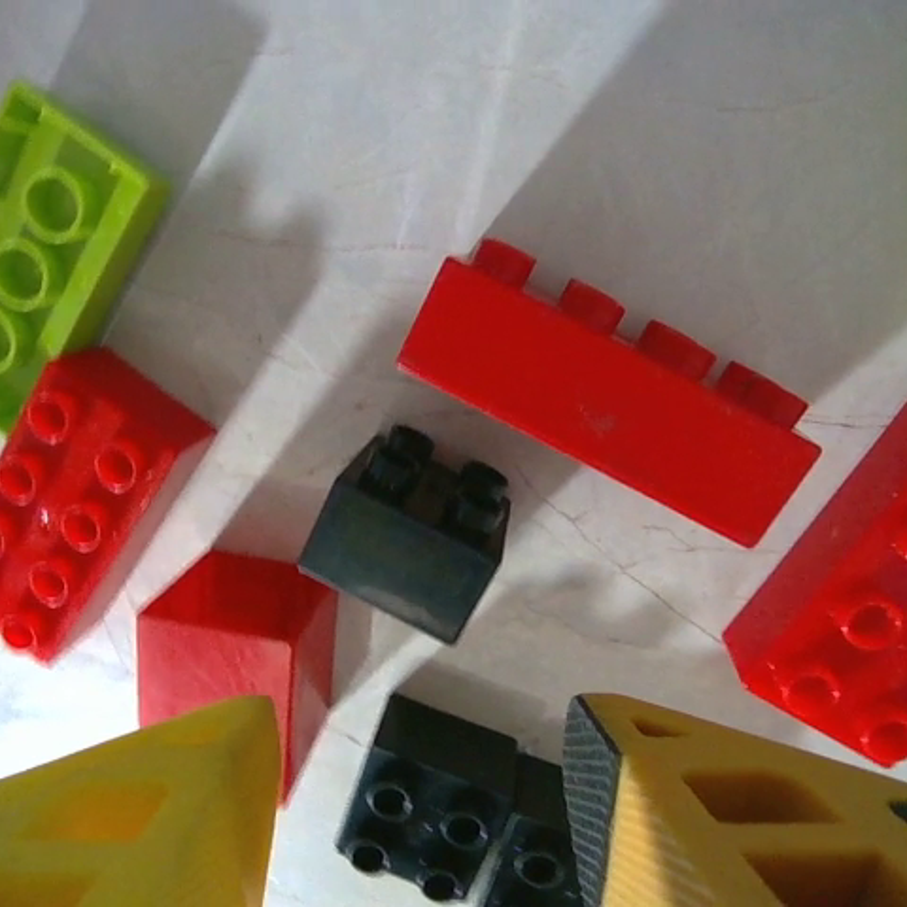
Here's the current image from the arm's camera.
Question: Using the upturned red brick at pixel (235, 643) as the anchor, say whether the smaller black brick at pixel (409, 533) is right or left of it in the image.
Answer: right

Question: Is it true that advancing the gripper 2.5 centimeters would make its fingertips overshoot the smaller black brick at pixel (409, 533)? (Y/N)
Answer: N

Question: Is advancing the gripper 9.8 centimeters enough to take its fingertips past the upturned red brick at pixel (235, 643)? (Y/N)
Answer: Y

